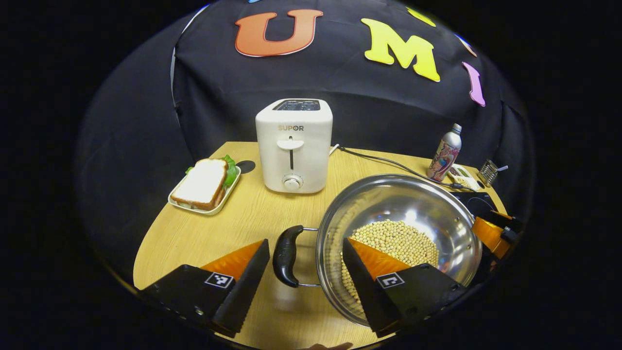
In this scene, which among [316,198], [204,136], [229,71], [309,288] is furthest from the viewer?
[204,136]

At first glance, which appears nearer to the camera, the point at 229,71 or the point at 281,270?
the point at 281,270

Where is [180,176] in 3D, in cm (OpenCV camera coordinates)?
(-51.5, -0.9, 45.9)

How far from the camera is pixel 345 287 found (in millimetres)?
135

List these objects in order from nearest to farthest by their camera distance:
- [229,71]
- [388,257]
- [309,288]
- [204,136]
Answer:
1. [388,257]
2. [309,288]
3. [229,71]
4. [204,136]

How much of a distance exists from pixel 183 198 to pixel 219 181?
0.08 m

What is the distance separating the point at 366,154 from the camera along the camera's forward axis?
438 mm

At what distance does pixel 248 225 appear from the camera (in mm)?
217

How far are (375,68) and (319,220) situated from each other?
1.833 feet

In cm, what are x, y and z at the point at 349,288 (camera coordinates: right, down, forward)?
(4.5, 14.4, 13.3)

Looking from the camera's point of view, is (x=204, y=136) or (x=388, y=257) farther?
(x=204, y=136)

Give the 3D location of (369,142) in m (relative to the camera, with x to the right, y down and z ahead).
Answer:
(0.217, -0.149, 0.533)

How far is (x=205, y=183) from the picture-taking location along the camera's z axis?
0.23m

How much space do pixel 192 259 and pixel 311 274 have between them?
0.571 ft

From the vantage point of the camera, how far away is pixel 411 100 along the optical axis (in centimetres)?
41.4

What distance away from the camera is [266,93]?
433mm

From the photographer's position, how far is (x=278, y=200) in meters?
0.27

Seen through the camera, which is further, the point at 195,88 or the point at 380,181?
the point at 195,88

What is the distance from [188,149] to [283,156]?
0.53 metres

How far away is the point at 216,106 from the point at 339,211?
0.56m

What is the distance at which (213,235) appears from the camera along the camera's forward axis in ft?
0.63

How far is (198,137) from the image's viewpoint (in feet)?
1.55

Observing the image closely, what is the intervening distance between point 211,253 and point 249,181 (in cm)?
18.3
